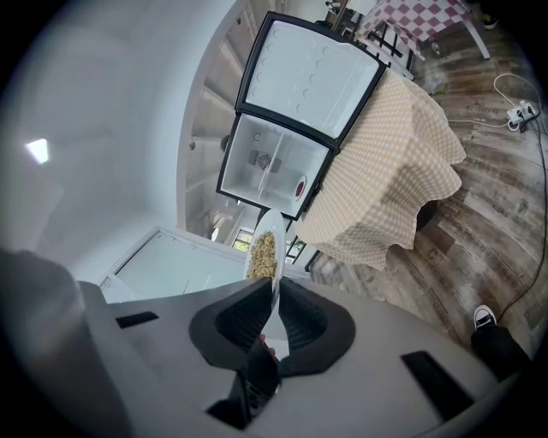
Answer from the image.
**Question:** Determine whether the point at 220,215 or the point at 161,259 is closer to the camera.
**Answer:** point at 161,259

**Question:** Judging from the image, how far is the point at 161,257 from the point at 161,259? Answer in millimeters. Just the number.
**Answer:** 27

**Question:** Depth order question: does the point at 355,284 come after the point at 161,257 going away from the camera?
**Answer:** no

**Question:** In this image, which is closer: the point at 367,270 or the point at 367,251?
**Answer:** point at 367,251

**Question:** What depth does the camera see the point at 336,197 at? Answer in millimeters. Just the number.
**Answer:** 457

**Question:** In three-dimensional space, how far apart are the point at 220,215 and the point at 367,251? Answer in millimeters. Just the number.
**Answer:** 5215

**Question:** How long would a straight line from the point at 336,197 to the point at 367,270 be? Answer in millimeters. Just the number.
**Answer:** 899

